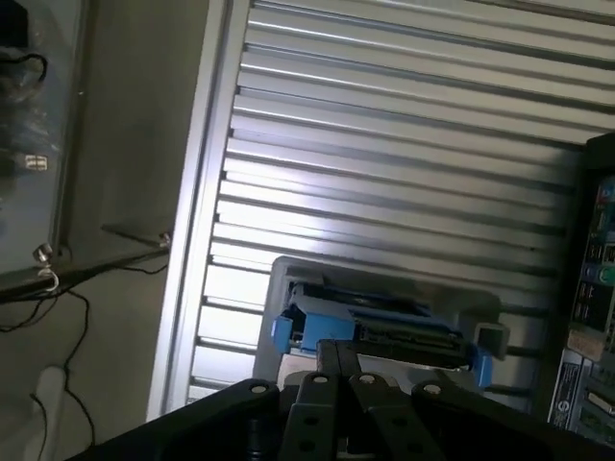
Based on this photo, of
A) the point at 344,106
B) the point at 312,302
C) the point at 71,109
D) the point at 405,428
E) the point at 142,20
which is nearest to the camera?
the point at 405,428

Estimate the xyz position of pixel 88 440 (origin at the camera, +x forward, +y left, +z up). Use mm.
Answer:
(1206, 704, -664)

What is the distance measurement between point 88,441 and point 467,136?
142.7 cm

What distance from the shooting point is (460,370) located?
203 millimetres

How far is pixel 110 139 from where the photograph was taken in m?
1.163

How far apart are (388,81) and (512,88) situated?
0.375ft

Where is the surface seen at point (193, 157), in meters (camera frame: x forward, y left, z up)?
(0.350, 0.105, 0.072)

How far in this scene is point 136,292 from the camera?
3.901ft

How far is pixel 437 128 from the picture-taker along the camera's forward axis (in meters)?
0.348

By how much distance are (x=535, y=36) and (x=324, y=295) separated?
30.6cm

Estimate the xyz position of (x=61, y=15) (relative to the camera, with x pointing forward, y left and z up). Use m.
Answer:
(1.015, 0.664, 0.595)

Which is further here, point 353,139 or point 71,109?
point 71,109

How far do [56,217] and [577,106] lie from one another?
1.194 meters

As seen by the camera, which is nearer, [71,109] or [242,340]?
[242,340]

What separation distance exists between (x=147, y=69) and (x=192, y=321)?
3.475 ft

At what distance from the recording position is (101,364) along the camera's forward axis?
120.2cm

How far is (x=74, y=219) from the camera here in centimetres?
117.9

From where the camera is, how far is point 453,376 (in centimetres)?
34.6

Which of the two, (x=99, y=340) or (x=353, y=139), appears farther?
(x=99, y=340)

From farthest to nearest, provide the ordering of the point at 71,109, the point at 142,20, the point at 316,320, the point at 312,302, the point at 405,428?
the point at 142,20, the point at 71,109, the point at 312,302, the point at 316,320, the point at 405,428

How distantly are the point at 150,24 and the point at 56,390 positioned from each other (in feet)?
3.879

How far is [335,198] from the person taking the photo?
13.85 inches

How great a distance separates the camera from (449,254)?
1.156 feet
